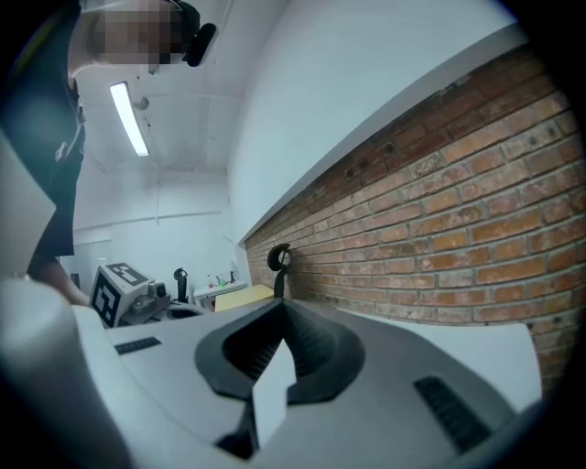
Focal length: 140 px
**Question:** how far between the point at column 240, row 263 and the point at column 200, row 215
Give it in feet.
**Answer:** They're about 3.5 feet apart.

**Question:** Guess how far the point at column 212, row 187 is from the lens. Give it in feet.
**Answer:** I'd estimate 7.8 feet.

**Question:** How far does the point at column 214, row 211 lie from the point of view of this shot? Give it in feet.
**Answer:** 7.5 feet from the camera.

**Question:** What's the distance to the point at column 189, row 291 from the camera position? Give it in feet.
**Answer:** Its depth is about 5.6 feet.

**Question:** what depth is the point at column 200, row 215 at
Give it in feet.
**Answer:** The camera is 7.0 feet from the point at column 200, row 215.

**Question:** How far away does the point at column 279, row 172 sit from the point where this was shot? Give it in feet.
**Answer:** It's about 2.5 feet away.

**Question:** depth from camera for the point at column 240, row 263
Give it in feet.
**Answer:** The depth is 7.3 feet.

